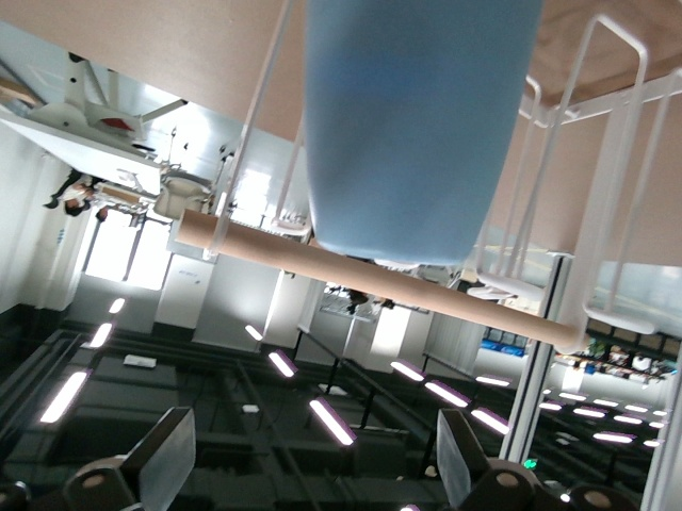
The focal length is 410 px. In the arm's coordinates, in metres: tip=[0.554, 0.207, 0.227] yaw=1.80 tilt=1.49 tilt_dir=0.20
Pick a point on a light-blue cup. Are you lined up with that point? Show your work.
Light-blue cup: at (421, 128)
Where the gripper would land if lowered vertically: (383, 186)
Offset right in the image ≈ 0.008 m
Offset up in the image ≈ 0.005 m
Image right, in the arm's axes = (cos(yaw), sin(yaw)) = (cos(1.80), sin(1.80)) = (-0.227, 0.974)
Image up, in the arm's axes = (-sin(yaw), cos(yaw)) = (-0.974, -0.227)
Move = offset right * image right + offset up * image up = 0.008 * (-0.227, 0.974) + 0.005 * (-0.974, -0.227) = (-0.007, 0.007) m
Goal = tip + move = (0.554, 0.207) + (-0.007, 0.007) = (0.547, 0.214) m
Distance to move = sqrt((-0.007)^2 + 0.007^2) = 0.010 m
Lined up (within 0.02 m)? 0.010 < 0.02, so yes
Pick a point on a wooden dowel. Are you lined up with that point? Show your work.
Wooden dowel: at (320, 264)
Where the gripper would land if lowered vertically: (383, 186)
Offset right in the image ≈ -0.017 m
Offset up in the image ≈ -0.019 m
Image right, in the arm's axes = (cos(yaw), sin(yaw)) = (cos(1.80), sin(1.80)) = (-0.227, 0.974)
Image up, in the arm's axes = (-sin(yaw), cos(yaw)) = (-0.974, -0.227)
Move = offset right * image right + offset up * image up = -0.017 * (-0.227, 0.974) + (-0.019) * (-0.974, -0.227) = (0.022, -0.012) m
Goal = tip + move = (0.554, 0.207) + (0.022, -0.012) = (0.576, 0.195) m
Distance to move = sqrt(0.022^2 + (-0.012)^2) = 0.025 m
Lined up (within 0.02 m)? 0.025 >= 0.02, so no
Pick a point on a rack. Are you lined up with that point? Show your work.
Rack: at (607, 202)
Where the gripper would land if lowered vertically: (383, 186)
Offset right in the image ≈ 0.142 m
Offset up in the image ≈ -0.095 m
Image right, in the arm's axes = (cos(yaw), sin(yaw)) = (cos(1.80), sin(1.80)) = (-0.227, 0.974)
Image up, in the arm's axes = (-sin(yaw), cos(yaw)) = (-0.974, -0.227)
Move = offset right * image right + offset up * image up = 0.142 * (-0.227, 0.974) + (-0.095) * (-0.974, -0.227) = (0.060, 0.160) m
Goal = tip + move = (0.554, 0.207) + (0.060, 0.160) = (0.614, 0.367) m
Distance to move = sqrt(0.060^2 + 0.160^2) = 0.171 m
Lined up (within 0.02 m)? 0.171 >= 0.02, so no
